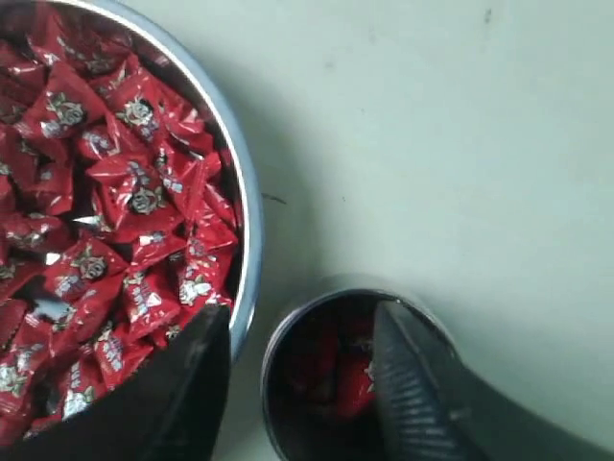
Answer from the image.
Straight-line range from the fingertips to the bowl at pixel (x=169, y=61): 14.6 cm.
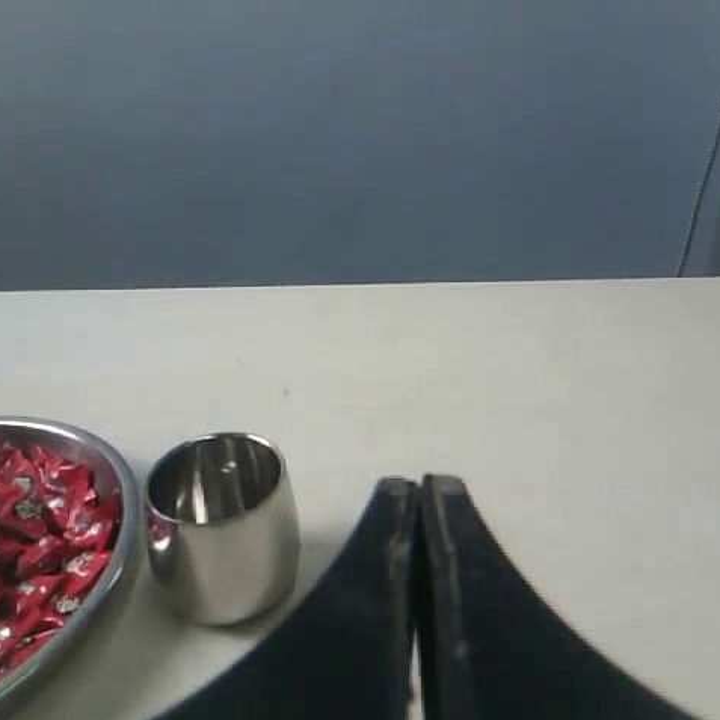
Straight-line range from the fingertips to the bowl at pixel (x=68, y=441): 39.5 cm.
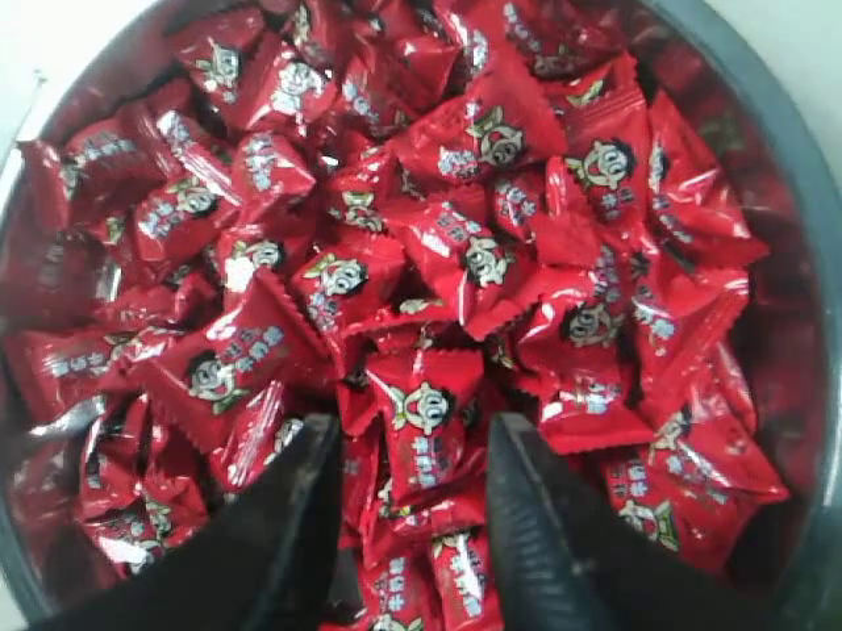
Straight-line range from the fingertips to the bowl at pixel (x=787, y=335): 8.6 cm.
